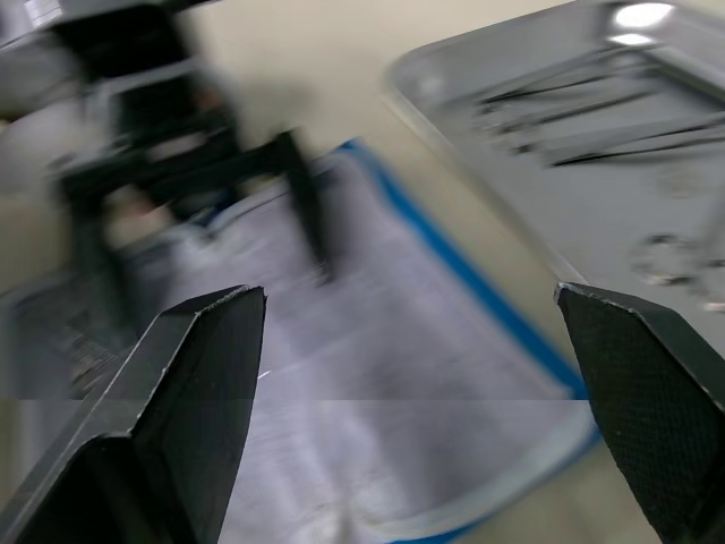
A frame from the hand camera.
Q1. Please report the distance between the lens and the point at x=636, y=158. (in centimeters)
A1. 23.0

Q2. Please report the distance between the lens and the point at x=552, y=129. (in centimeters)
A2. 24.9

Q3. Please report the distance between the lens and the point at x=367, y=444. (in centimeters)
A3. 15.2

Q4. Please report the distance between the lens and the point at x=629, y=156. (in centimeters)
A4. 23.1

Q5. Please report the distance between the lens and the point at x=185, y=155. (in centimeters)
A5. 19.2

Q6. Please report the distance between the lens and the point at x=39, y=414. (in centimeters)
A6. 16.9

